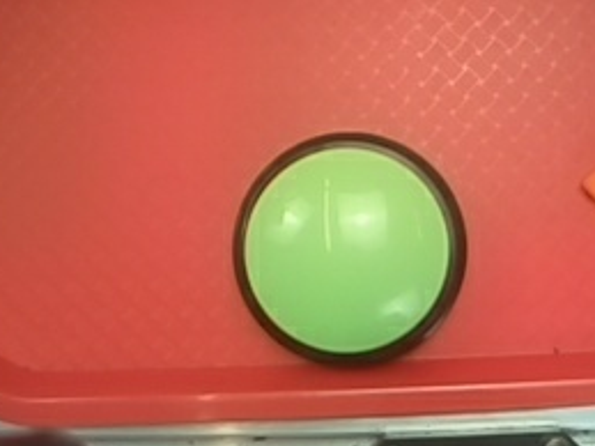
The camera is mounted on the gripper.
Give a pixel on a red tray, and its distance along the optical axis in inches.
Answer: (31, 270), 12 inches
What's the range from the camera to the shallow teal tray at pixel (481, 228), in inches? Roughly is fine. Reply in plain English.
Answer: This photo doesn't show any shallow teal tray.
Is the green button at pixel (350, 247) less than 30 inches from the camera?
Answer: Yes.
